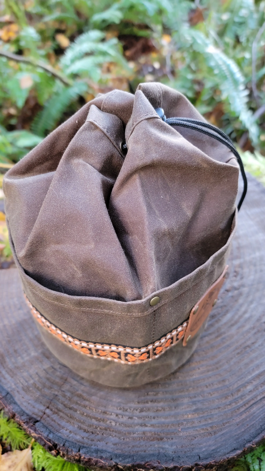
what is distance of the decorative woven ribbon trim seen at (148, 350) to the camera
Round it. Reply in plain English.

About 0.28 metres from the camera.

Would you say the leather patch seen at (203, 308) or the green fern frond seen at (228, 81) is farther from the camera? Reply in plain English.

The green fern frond is farther.

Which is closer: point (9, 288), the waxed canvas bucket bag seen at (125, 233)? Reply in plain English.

Going with the waxed canvas bucket bag seen at (125, 233).

